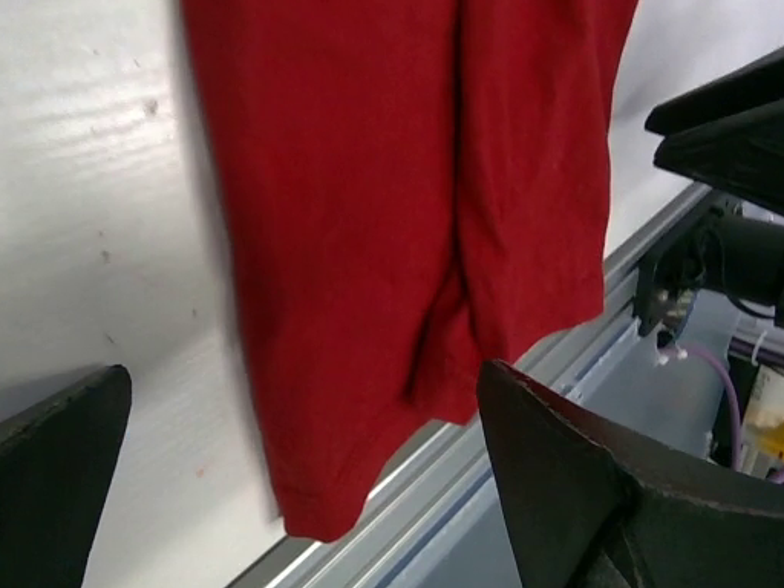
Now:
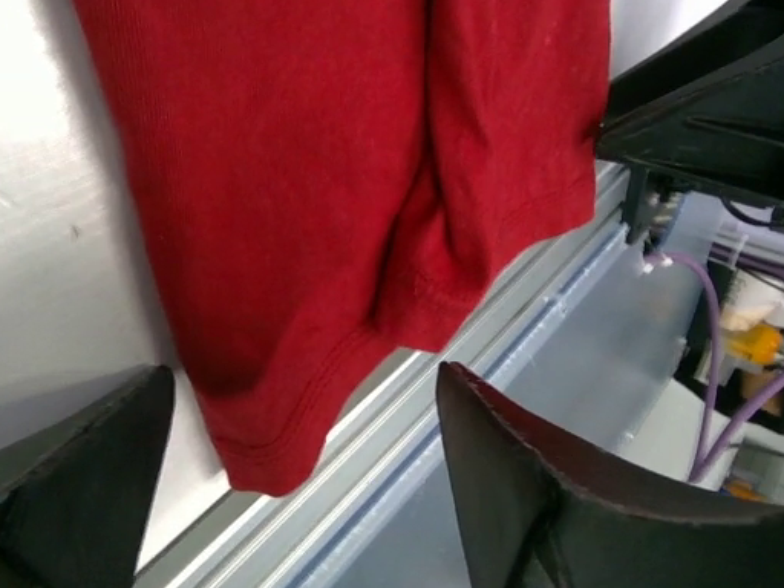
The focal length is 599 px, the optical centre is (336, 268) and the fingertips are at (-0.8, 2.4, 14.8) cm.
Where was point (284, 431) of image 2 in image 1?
[335, 483]
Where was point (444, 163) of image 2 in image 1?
[469, 266]
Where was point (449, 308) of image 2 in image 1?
[474, 386]
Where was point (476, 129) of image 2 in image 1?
[496, 240]
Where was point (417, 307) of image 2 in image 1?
[446, 384]
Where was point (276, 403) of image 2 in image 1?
[329, 460]
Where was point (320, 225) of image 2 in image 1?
[371, 316]
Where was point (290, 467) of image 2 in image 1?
[338, 516]
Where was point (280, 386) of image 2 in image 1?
[333, 446]
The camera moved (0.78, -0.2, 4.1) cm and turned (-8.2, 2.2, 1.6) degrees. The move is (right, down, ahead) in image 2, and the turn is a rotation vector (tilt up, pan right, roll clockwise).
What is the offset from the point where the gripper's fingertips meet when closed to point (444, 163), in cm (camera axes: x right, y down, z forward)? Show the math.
Same point in image 1: (469, 266)
Lens distortion: small
With the camera's turn undone = (469, 266) rotated by (8.2, -2.2, -1.6) degrees = (445, 177)
Shift in y = 177 - 163 = 14 px
Pixels from centre = 177 - 268 = -91 px
Depth = (focal length · move down - pixels from centre · move ahead) / shift = (599 · (-0.2) - (-91) · 4.1) / 14 = (-119.8 - (-373.1)) / 14 = 253.3 / 14 = 18.1 cm
Right of the camera = (x - centre x) · depth / focal length = (444 - 336) · 18.1 / 599 = 3.3 cm
Down from the camera = (y - centre y) · depth / focal length = (163 - 268) · 18.1 / 599 = -3.2 cm
Offset = (right, down, depth) - fingertips = (3.3, -3.2, 18.1) - (-0.8, 2.4, 14.8) = (4.1, -5.6, 3.3) cm
Would closing now pinch that exact spot? no
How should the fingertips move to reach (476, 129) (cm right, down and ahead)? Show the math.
Same point in image 1: (496, 240)
Lens distortion: small
With the camera's turn undone = (496, 240) rotated by (8.2, -2.2, -1.6) degrees = (472, 149)
Shift in y = 149 - 129 = 20 px
Pixels from centre = 149 - 268 = -119 px
Depth = (focal length · move down - pixels from centre · move ahead) / shift = (599 · (-0.2) - (-119) · 4.1) / 20 = (-119.8 - (-487.9)) / 20 = 368.1 / 20 = 18.4 cm
Right of the camera = (x - centre x) · depth / focal length = (476 - 336) · 18.4 / 599 = 4.3 cm
Down from the camera = (y - centre y) · depth / focal length = (129 - 268) · 18.4 / 599 = -4.3 cm
Offset = (right, down, depth) - fingertips = (4.3, -4.3, 18.4) - (-0.8, 2.4, 14.8) = (5.1, -6.7, 3.6) cm
Would closing now pinch that exact spot? no
